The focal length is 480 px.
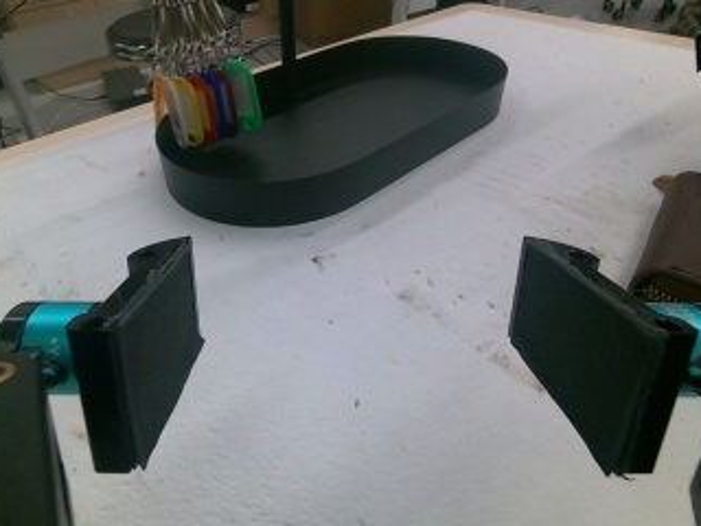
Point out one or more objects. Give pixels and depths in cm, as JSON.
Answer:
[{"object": "tray wall", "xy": [307, 187], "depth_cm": 25.8}, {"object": "tags", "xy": [204, 104], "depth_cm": 30.2}]

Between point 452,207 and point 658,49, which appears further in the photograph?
point 658,49

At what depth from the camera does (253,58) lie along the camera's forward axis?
7.793 feet

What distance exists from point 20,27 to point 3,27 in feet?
0.158

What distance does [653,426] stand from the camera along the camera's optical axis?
0.235ft

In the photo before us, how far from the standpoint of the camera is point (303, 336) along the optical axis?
0.676 feet

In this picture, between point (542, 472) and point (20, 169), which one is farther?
point (20, 169)

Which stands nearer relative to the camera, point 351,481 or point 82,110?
point 351,481

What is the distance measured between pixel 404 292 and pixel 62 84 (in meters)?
2.466

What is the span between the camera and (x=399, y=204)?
287 mm

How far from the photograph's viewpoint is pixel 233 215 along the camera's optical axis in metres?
0.265

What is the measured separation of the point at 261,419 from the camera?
174 mm

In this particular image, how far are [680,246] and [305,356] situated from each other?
0.170 metres

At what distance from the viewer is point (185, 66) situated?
0.955ft

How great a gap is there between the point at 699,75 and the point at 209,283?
1.574ft

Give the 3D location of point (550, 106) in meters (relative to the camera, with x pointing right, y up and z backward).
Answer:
(0.163, 0.129, -0.402)

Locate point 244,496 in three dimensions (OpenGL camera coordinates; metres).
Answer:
(-0.035, -0.076, -0.152)

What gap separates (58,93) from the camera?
2085mm
